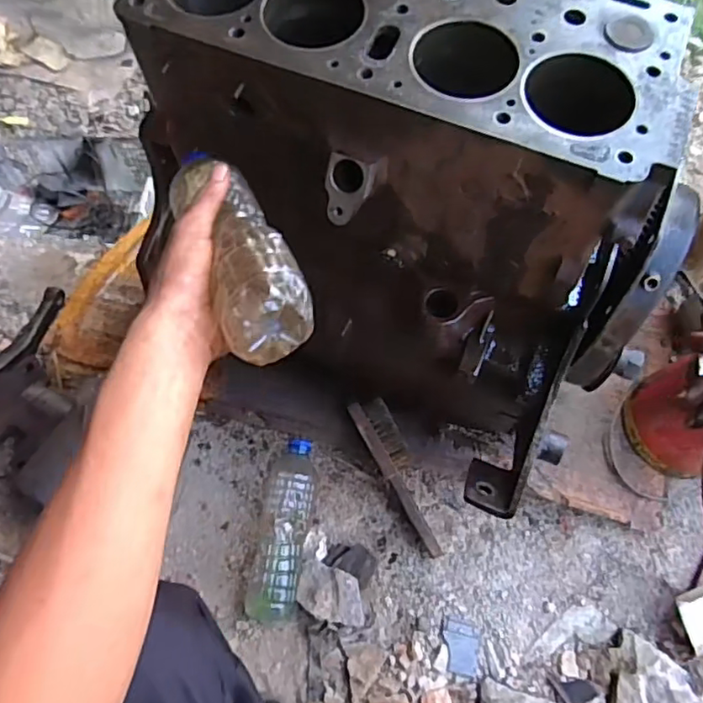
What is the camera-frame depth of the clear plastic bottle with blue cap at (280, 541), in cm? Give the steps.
Opposite edges: (300, 438), (267, 623)
True size across the line of sight ≈ 24.9 cm
Size in the image = √((300 − 267)² + (623 − 438)²) = 188 px
Focal length ≈ 600 px
Depth = focal length × true size / size in the image = 600 × 24.9 / 188 = 79.5 cm
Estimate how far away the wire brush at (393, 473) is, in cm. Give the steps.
Opposite edges: (350, 403), (438, 556)
True size across the line of sight ≈ 24.4 cm
Size in the image = √((438 − 350)² + (556 − 403)²) = 177 px
Depth = focal length × true size / size in the image = 600 × 24.4 / 177 = 82.7 cm
